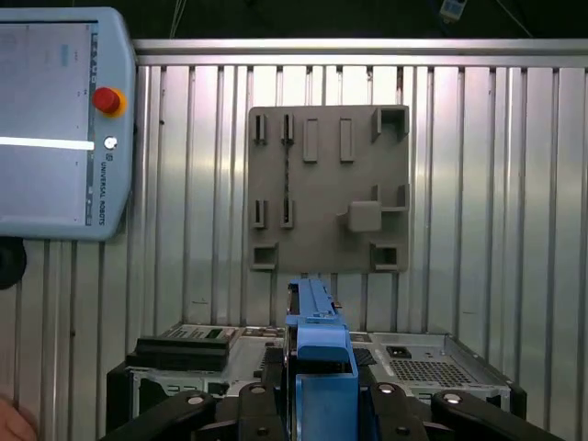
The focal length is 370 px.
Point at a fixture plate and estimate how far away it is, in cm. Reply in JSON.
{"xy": [331, 184], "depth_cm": 47.3}
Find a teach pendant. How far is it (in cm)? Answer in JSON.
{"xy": [55, 129], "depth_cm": 46.7}
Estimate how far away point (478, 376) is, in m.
0.34
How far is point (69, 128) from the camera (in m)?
0.47
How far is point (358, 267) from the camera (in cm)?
47.3
